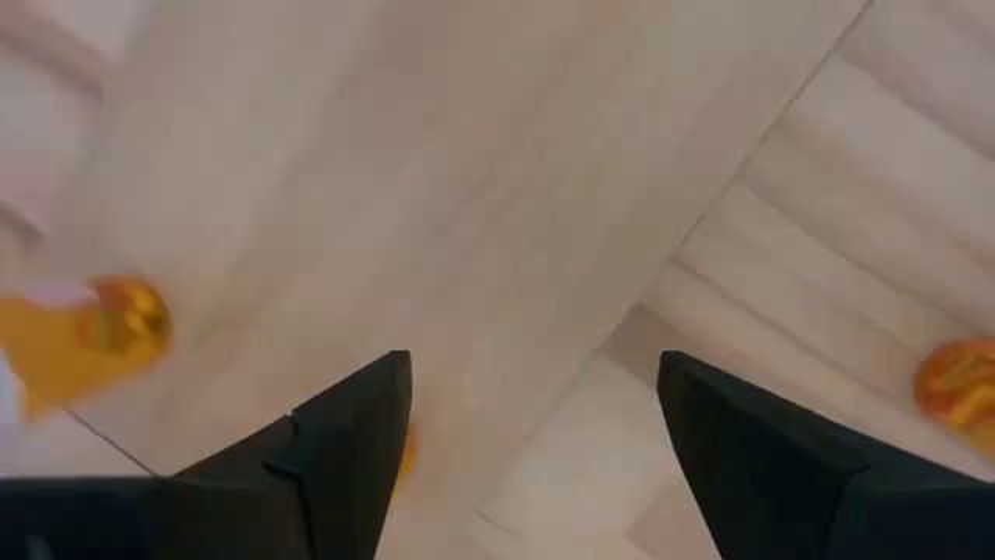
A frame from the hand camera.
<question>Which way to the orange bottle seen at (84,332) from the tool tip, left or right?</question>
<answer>Left for the orange bottle seen at (84,332).</answer>
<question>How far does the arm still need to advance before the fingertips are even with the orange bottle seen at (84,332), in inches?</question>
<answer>1.9 in ahead.</answer>
